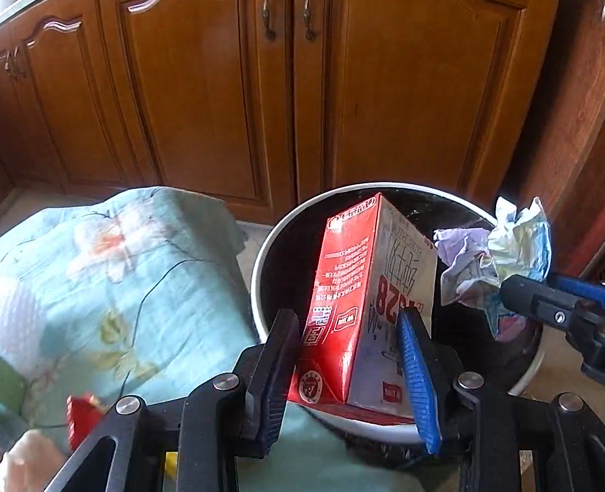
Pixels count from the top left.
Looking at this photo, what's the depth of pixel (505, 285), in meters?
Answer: I'd say 0.156m.
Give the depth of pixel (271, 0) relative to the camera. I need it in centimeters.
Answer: Estimated at 47.2cm.
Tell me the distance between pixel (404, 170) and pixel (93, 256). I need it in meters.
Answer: approx 0.603m
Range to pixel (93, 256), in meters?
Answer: Looks like 0.272m.
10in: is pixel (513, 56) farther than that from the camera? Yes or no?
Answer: yes
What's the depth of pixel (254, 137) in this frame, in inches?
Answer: Close to 27.7in.
